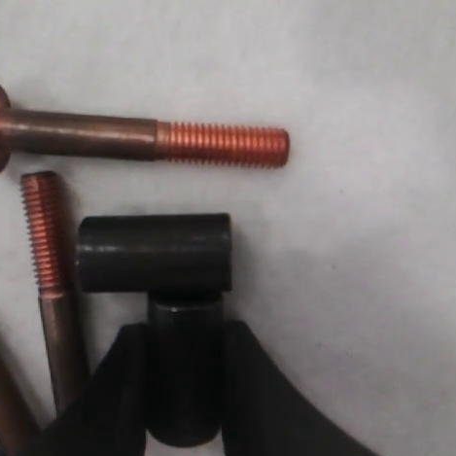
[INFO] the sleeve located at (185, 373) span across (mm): 15
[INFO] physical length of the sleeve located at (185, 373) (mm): 35
